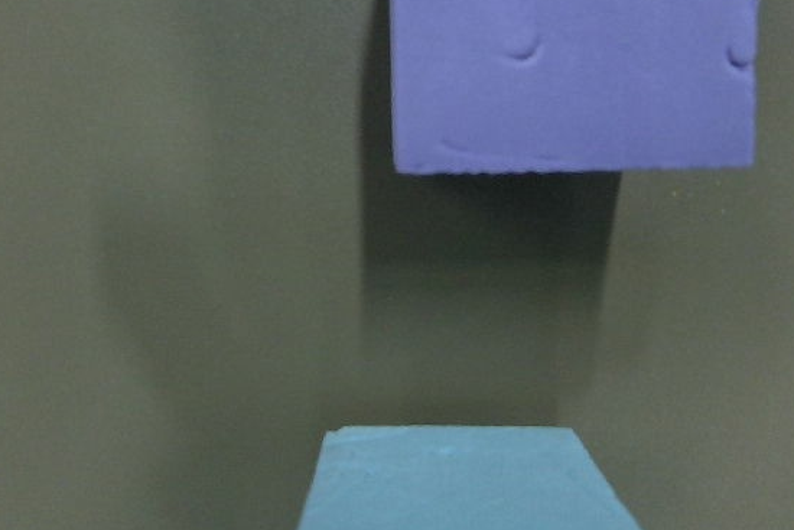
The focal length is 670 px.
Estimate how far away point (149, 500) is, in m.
0.18
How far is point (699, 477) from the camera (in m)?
0.18
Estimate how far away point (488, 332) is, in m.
0.18
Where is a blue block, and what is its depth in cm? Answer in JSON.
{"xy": [396, 490], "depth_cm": 13.3}
